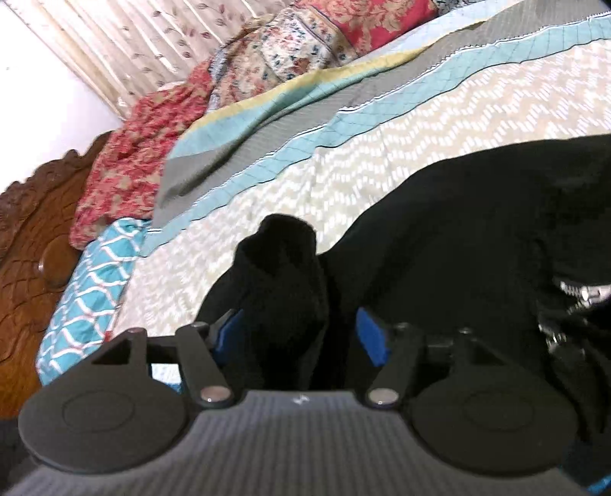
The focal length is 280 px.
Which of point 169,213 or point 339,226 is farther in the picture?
point 169,213

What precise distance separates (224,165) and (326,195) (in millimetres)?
412

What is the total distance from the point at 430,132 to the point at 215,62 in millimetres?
828

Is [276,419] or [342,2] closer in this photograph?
[276,419]

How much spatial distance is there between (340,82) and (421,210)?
412mm

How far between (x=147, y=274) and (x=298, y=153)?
1.429ft

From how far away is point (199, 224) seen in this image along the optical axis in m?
0.522

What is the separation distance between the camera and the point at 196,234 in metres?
0.497

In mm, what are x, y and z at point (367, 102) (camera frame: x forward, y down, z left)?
(397, -224, -106)

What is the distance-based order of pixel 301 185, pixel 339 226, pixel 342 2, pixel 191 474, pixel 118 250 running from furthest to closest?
pixel 118 250
pixel 342 2
pixel 301 185
pixel 339 226
pixel 191 474

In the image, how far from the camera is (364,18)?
0.441 metres

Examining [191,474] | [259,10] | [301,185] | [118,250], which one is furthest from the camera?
[259,10]

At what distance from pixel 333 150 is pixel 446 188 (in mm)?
220

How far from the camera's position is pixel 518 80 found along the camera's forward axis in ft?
0.663

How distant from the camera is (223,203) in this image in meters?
0.504

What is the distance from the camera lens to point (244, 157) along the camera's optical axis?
582 millimetres

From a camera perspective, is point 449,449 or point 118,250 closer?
point 449,449

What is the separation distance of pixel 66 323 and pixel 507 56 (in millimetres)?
1053

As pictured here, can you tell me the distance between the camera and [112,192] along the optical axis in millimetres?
826

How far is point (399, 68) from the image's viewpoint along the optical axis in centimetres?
39.6

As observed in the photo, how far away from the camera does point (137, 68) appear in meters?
1.068

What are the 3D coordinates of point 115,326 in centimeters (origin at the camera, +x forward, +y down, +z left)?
(56.9, 19.5, 44.7)

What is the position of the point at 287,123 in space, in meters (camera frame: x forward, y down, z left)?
(0.524, -0.239, 0.023)
